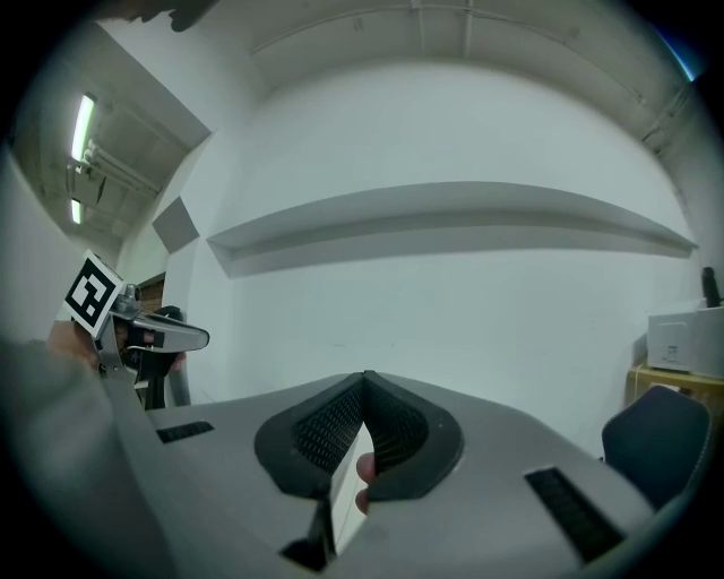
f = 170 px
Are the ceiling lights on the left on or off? They are on.
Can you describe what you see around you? I'm in a plain room with white walls and a long ledge running across the wall ahead. On the left, a hand holds a metallic device with a black-and-white square marker on it, and on the right there is a dark chair near a white box-like object on a wooden surface. Dark textured gripper fingers are in front of me at the bottom of the view.
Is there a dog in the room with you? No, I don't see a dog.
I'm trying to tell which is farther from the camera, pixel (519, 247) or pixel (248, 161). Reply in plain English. Pixel (248, 161), I'd say.
